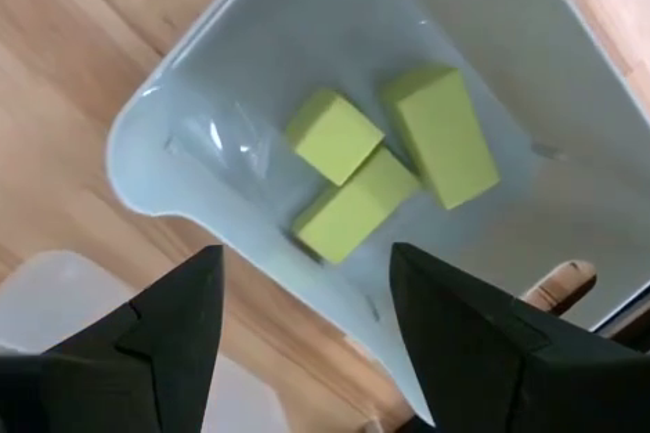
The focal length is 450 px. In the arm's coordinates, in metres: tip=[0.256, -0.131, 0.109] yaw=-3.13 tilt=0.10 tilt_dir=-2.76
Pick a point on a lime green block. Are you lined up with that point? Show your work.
Lime green block: at (333, 136)
Spot straight below the gripper: (269, 145)
Offset right in the picture ≈ 0.025 m
Offset up in the picture ≈ 0.010 m
Picture right, in the arm's axes = (cos(yaw), sin(yaw)) = (cos(-3.13), sin(-3.13)) = (-1.000, -0.012)
Picture up, in the arm's axes = (-sin(yaw), cos(yaw)) = (0.012, -1.000)
Move = offset right × picture right + offset up × picture up = 0.025 × (-1.000, -0.012) + 0.010 × (0.012, -1.000) = (-0.025, -0.010) m
Target = tip + move = (0.256, -0.131) + (-0.025, -0.010) = (0.231, -0.141) m
Length of the move = √((-0.025)² + (-0.010)²) = 0.027 m
Lined up (within 0.02 m)? 0.027 ≥ 0.02, so no
